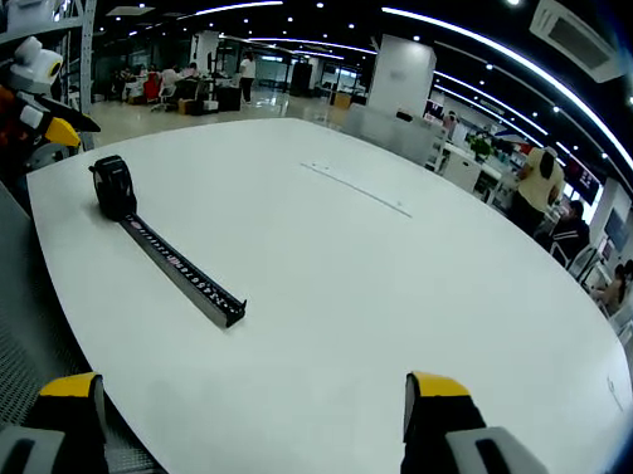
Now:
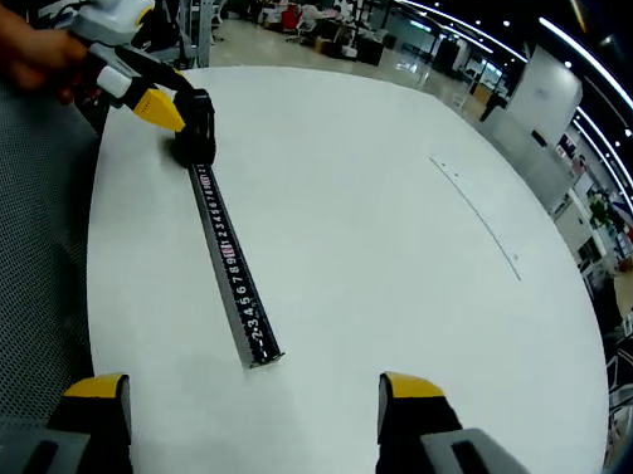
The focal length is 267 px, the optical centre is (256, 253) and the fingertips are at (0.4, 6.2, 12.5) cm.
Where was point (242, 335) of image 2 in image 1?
[209, 305]
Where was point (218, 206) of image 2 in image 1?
[154, 237]
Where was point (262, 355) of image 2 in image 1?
[231, 312]
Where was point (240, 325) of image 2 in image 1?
[206, 299]
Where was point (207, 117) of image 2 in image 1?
[125, 175]
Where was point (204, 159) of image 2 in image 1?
[129, 210]
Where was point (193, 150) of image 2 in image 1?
[120, 204]
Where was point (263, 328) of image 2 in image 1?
[223, 296]
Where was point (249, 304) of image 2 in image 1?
[206, 286]
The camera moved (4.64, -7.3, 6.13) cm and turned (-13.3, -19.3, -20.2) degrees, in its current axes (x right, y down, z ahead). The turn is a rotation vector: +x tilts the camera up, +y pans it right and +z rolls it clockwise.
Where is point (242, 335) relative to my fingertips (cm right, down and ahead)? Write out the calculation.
In image 1: (209, 305)
Lens distortion: small
With the camera's turn undone = (209, 305) rotated by (13.3, 19.3, 20.2) degrees = (294, 240)
Shift in y = 240 − 335 = -95 px
Pixels from centre = 240 − 253 = -13 px
Depth = (focal length × move down − pixels from centre × move ahead) ÷ shift = (267 × (-7.3) − (-13) × 6.13) ÷ (-95) = (-1949.1 − (-79.69)) ÷ (-95) = -1869.41 ÷ (-95) = 19.7 cm
Right of the camera ≈ -1.1 cm
Down from the camera ≈ 6.2 cm
Offset = (right, down, depth) − fingertips = (-1.1, 6.2, 19.7) − (0.4, 6.2, 12.5) = (-1.5, 0.0, 7.2) cm
Between the fingers? no
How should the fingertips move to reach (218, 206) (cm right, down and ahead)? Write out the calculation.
In image 1: (154, 237)
Lens distortion: too large to triangulate
Depth by eye ≈ 26.7 cm
Right of the camera = (x − centre x) × depth ÷ focal length = (218 − 256) × 26.7 ÷ 267 = -3.8 cm
Down from the camera = (y − centre y) × depth ÷ focal length = (206 − 253) × 26.7 ÷ 267 = -4.7 cm
Offset = (right, down, depth) − fingertips = (-3.8, -4.7, 26.7) − (0.4, 6.2, 12.5) = (-4.2, -10.9, 14.2) cm
Between the fingers? no
